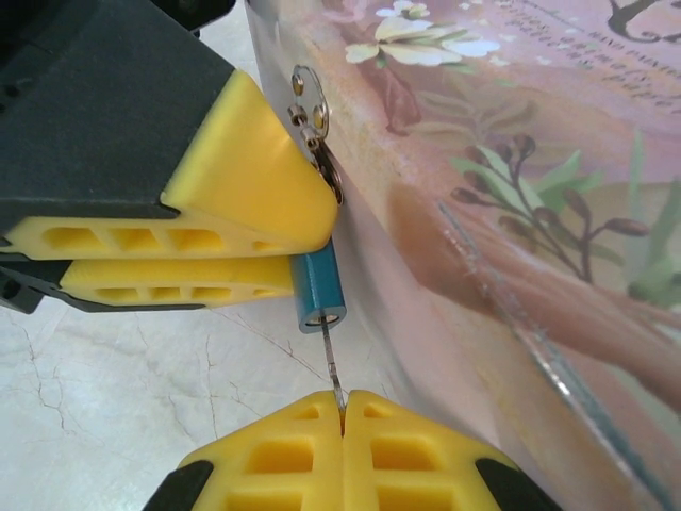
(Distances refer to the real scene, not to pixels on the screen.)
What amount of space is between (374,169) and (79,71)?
5.9cm

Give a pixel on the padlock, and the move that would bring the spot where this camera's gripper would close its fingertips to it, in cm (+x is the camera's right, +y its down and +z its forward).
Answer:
(316, 285), offset (-0.6, -2.9, 0.2)

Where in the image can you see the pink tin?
[511, 160]

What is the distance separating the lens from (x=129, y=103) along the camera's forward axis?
0.257ft

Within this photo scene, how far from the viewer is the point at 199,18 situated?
0.15 meters

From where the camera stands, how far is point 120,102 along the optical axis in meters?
0.08

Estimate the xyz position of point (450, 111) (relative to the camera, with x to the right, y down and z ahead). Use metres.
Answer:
(0.021, -0.027, 0.078)

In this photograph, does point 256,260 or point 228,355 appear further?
point 228,355

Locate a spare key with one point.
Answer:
(332,363)

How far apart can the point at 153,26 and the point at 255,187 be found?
4.1 centimetres

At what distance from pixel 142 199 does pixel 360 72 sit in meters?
0.05

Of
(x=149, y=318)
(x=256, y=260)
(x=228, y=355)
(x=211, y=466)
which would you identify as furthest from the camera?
(x=149, y=318)

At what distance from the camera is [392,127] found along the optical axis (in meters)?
0.07

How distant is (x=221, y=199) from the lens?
7.8cm

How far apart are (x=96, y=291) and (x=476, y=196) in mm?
94

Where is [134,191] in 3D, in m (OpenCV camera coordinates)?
(-0.034, -0.011, 0.071)

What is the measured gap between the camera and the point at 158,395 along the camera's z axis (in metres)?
0.19

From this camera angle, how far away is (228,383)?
0.604 feet

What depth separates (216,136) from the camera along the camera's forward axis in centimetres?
8.0
